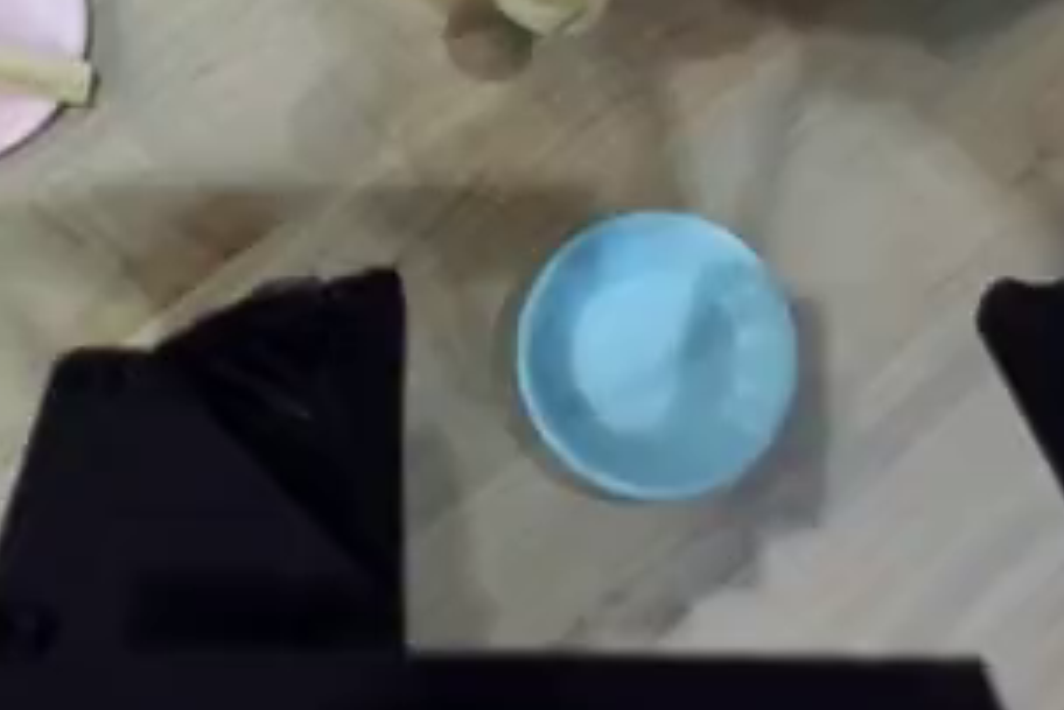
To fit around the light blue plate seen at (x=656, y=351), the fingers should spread 7.8 cm.
